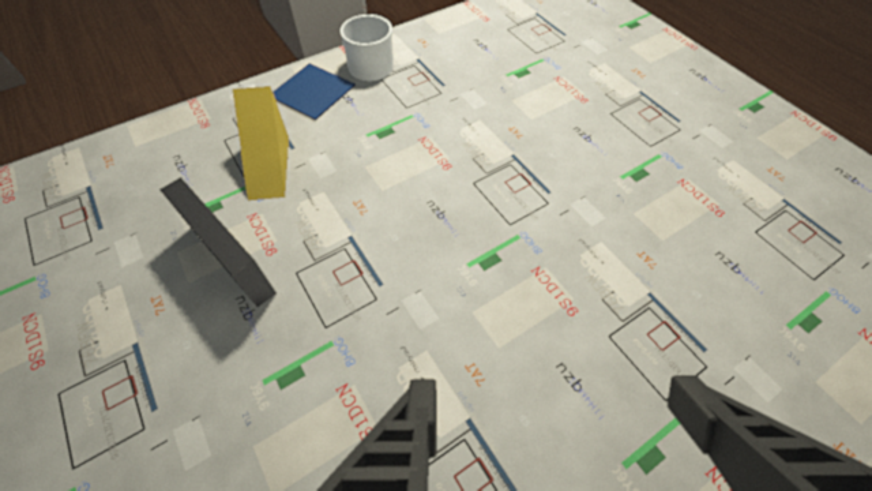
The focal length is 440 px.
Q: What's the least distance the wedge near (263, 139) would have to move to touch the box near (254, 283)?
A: roughly 1.7 inches
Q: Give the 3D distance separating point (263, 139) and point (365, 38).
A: roughly 9.4 inches
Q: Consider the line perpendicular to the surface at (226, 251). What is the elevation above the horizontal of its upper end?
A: roughly 90 degrees
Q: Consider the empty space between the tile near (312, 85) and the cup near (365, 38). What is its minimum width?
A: roughly 0.5 inches
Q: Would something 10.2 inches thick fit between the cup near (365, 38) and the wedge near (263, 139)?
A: no
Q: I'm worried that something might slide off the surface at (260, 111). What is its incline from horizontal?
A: roughly 38 degrees
